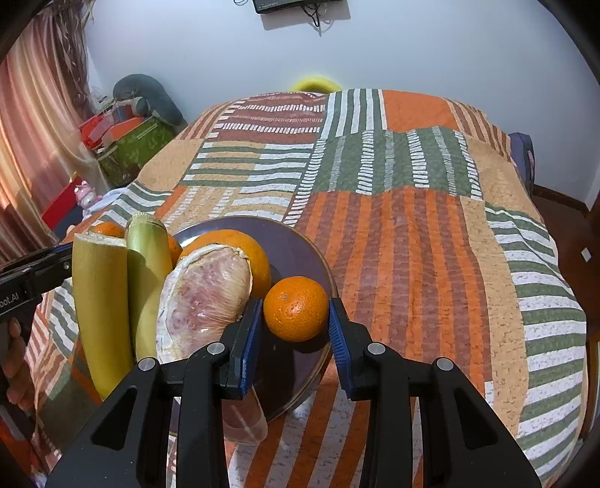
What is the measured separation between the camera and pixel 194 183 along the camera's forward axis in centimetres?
31.7

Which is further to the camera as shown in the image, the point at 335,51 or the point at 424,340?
the point at 335,51

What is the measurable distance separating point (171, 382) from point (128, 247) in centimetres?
10.1

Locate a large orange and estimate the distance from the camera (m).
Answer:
[256,264], 0.141 m

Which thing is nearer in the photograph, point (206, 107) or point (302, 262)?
point (302, 262)

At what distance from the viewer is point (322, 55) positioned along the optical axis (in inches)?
31.54

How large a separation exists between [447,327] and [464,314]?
17 mm

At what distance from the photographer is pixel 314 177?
0.876ft

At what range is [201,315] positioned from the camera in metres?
0.10

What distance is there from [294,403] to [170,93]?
1.67 metres

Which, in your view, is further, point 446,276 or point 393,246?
point 393,246

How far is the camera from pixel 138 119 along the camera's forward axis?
1048 mm

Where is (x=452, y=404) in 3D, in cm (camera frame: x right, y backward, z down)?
(4.7, -4.4, 4.6)

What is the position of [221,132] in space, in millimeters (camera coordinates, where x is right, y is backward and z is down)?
(-128, -361, -206)

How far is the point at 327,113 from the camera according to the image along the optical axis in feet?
1.16

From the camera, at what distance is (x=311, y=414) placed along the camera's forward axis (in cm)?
10.9

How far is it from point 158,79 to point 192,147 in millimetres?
1323

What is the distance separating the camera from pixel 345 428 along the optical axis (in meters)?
0.10
